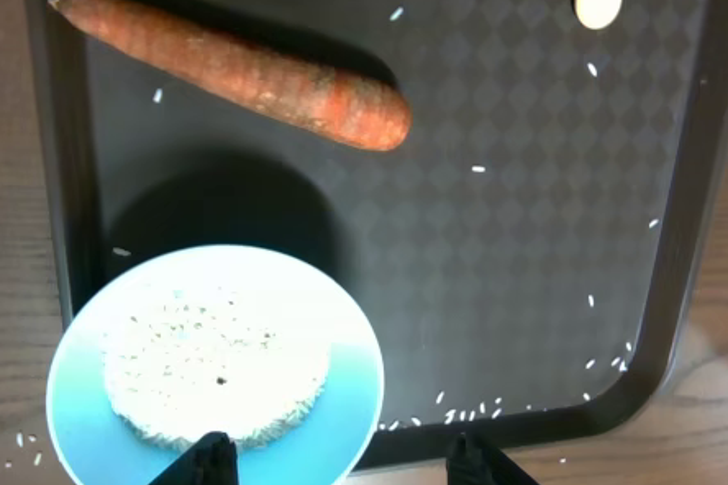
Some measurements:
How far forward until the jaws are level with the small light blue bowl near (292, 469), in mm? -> 97
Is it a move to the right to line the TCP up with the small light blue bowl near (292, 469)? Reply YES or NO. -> NO
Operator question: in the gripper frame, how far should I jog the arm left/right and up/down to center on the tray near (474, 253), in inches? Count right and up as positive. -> +2.6, -1.2
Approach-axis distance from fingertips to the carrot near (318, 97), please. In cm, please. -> 12.8
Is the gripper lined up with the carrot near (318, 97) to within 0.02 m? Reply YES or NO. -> NO
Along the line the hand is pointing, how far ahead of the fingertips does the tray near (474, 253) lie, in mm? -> 161
